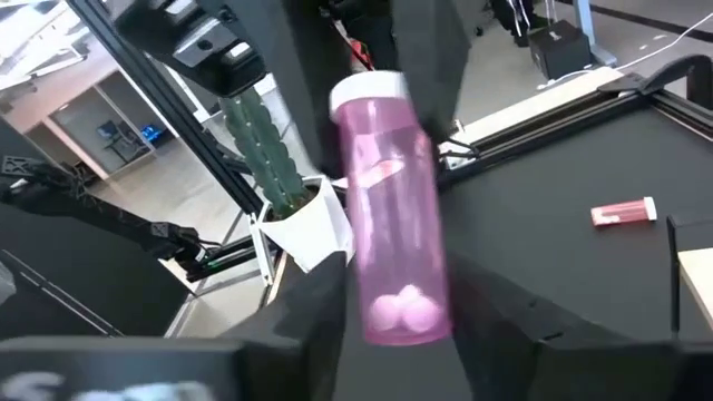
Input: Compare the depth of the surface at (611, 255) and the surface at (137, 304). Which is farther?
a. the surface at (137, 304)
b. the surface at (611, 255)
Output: a
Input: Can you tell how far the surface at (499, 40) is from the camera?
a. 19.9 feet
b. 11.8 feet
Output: b
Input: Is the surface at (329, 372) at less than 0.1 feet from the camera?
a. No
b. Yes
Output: a
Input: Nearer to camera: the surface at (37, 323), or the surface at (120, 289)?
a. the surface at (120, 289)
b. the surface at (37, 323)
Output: b
